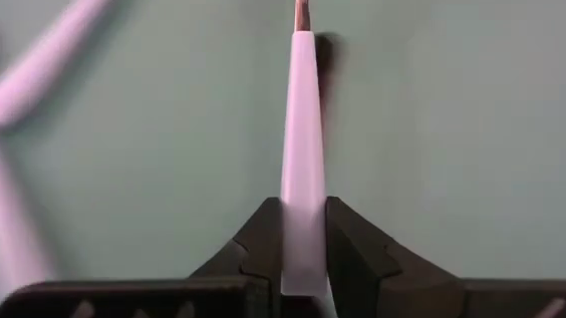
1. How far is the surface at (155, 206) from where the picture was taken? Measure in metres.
0.132 m
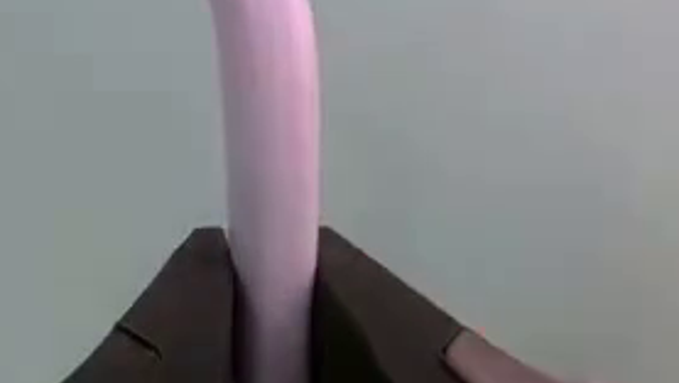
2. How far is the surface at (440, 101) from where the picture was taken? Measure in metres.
0.223 m
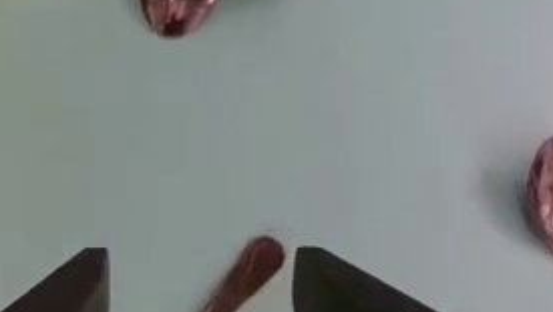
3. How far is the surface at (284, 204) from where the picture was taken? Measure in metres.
0.303 m
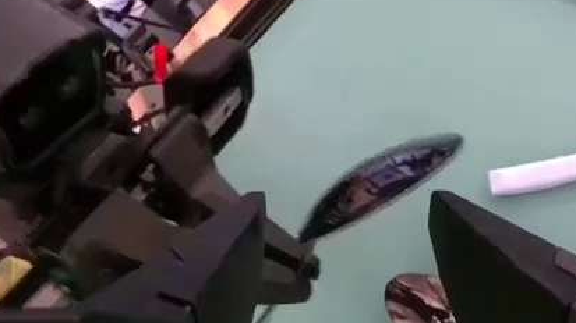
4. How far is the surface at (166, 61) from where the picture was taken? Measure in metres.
0.505 m
